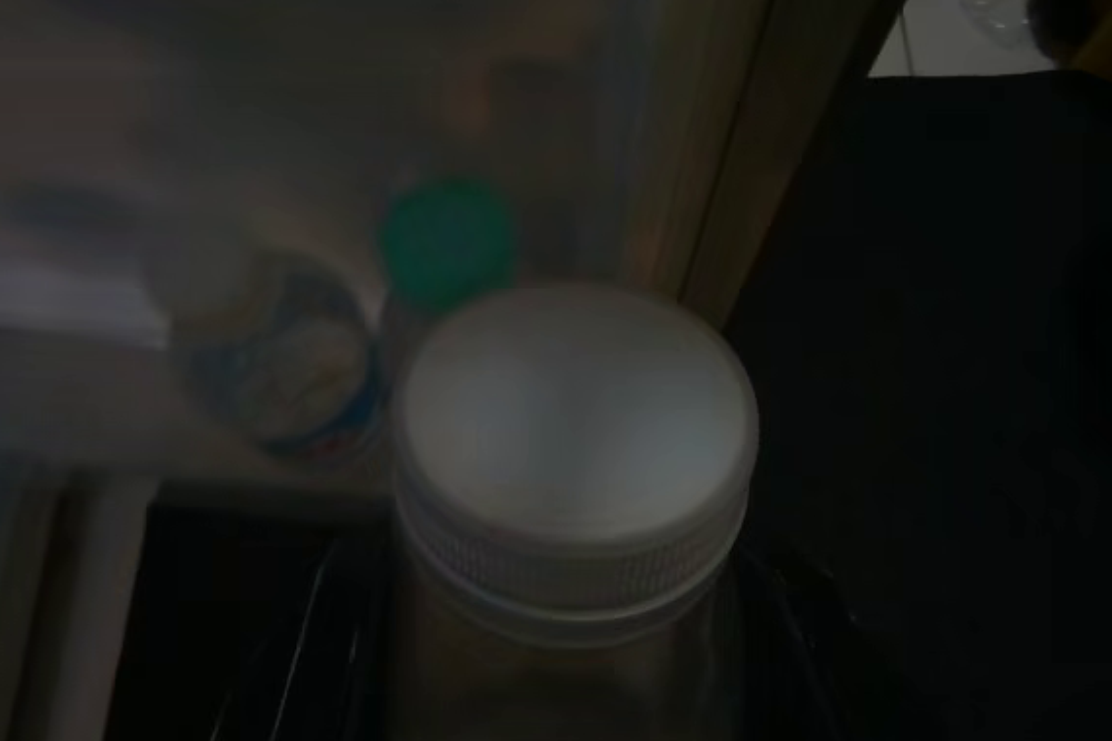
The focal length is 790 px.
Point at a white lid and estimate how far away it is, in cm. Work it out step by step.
Location: (578, 420)
Edges: (398, 455), (754, 455)
Apparent span = 754 - 398 = 356 px
Physical span ≈ 3.2 cm
Distance = focal length * physical span / apparent span = 790 * 3.2 / 356 = 7.1 cm
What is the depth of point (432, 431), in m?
0.07
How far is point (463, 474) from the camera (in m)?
0.07
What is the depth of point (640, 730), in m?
0.08
